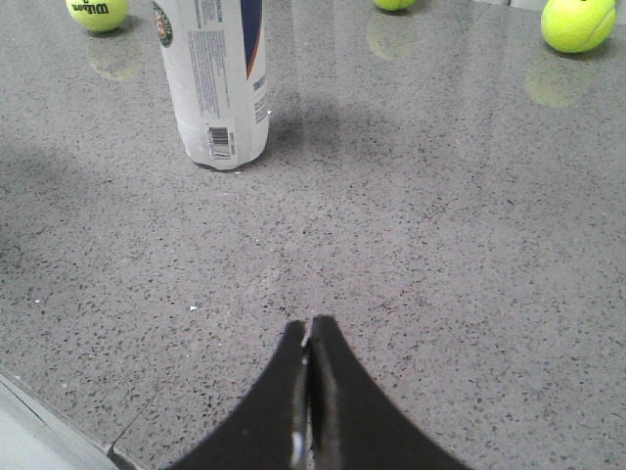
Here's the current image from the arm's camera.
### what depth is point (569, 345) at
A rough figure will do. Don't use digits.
twenty-seven centimetres

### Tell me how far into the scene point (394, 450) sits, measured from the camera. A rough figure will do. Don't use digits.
six centimetres

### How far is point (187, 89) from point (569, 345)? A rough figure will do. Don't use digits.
thirty centimetres

